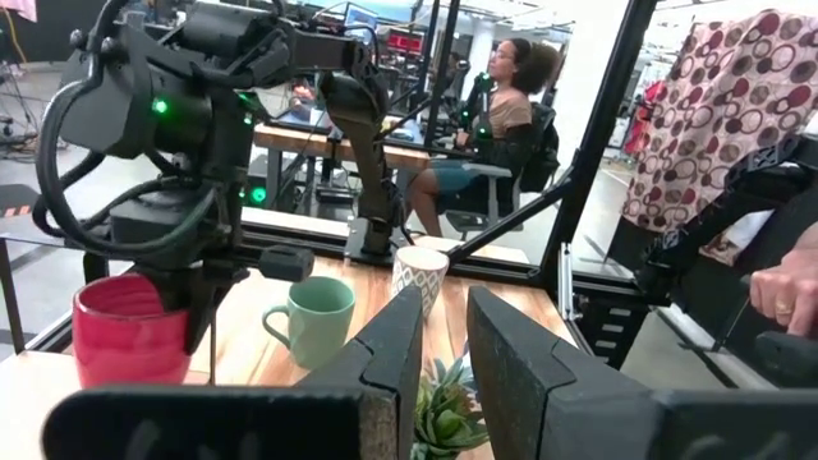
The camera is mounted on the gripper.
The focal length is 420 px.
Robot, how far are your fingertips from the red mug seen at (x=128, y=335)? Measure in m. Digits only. 0.298
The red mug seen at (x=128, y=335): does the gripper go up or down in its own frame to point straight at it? down
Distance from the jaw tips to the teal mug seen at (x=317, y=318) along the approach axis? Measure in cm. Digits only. 34.2
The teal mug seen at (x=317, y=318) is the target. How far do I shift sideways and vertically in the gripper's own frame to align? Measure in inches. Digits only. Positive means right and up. -5.0, -8.4
